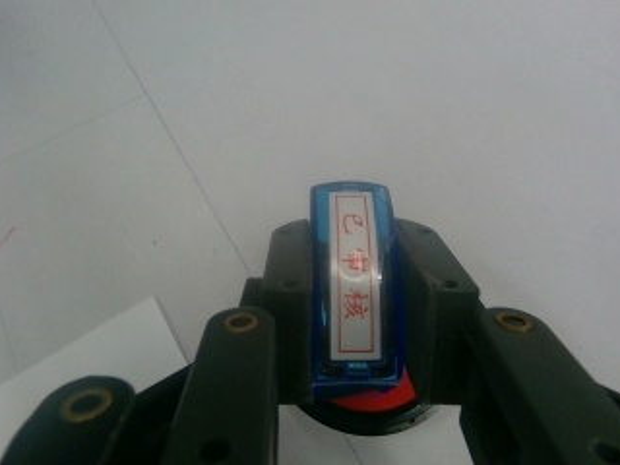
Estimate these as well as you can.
Is the blue stamp more than 12 cm from where the picture was taken? (Y/N)
N
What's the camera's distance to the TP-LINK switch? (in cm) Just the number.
not visible
Tell me the distance from the viewpoint to the spot at pixel <543, 57>. (in cm) Just the number.
20.4
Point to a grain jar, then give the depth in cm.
not in the image
